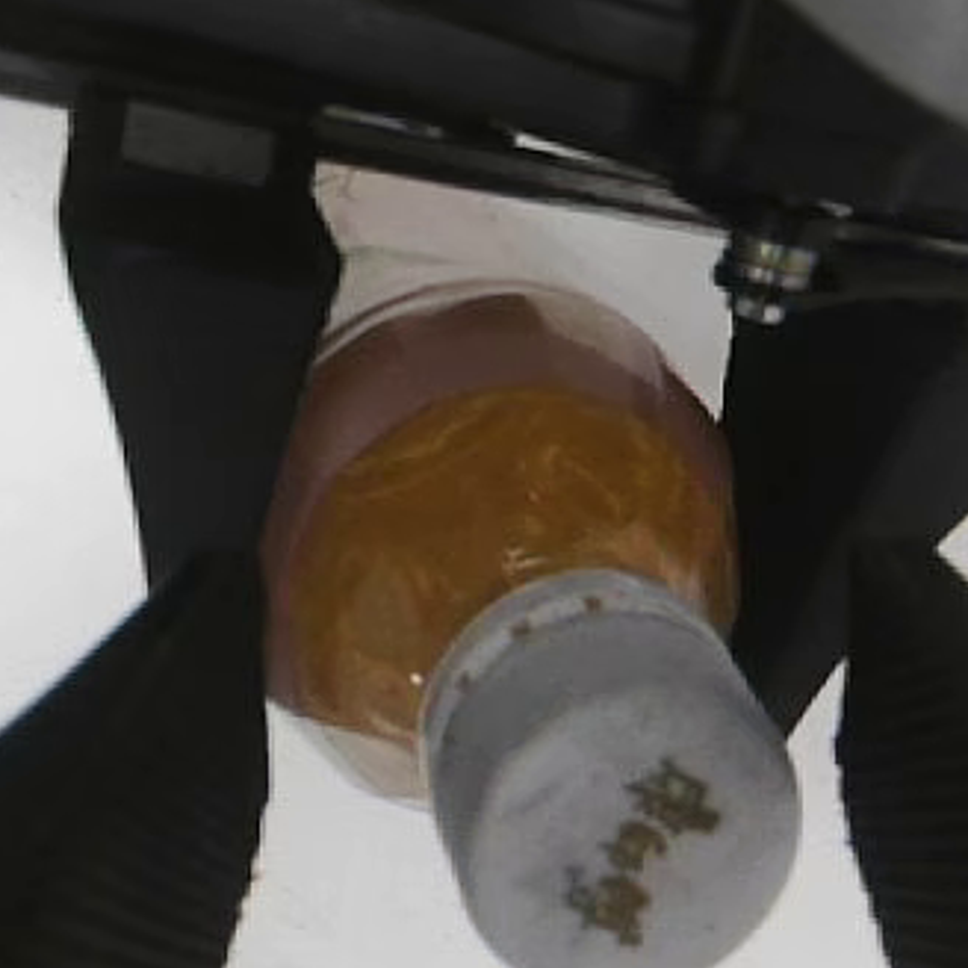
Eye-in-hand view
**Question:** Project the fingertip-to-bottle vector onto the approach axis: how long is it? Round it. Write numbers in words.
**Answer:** two centimetres

